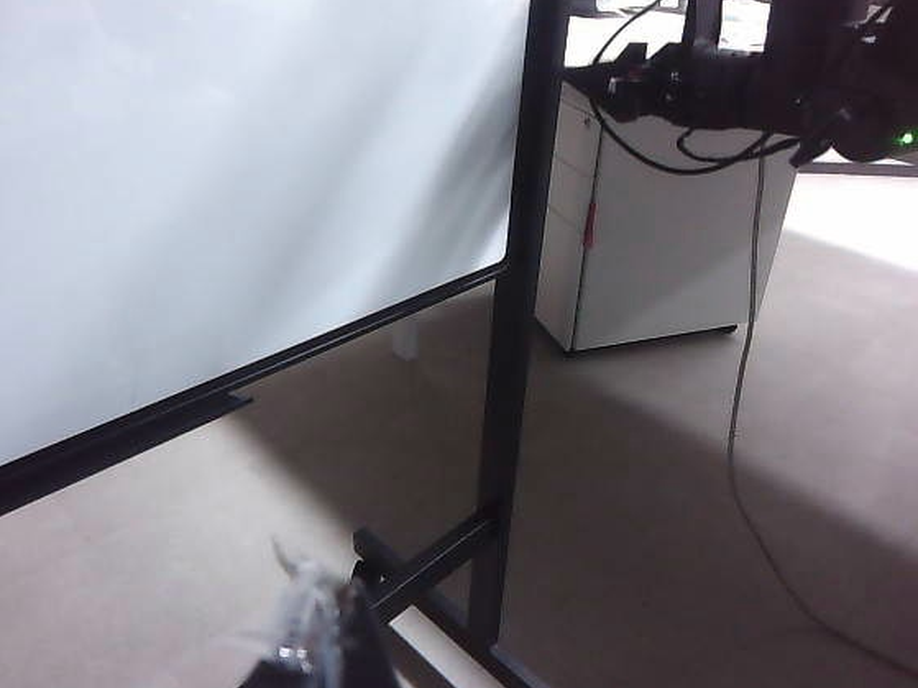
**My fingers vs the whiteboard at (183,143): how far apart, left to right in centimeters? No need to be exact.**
left: 13

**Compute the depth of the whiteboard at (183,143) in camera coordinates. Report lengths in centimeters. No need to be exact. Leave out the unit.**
45

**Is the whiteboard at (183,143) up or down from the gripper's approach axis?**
down

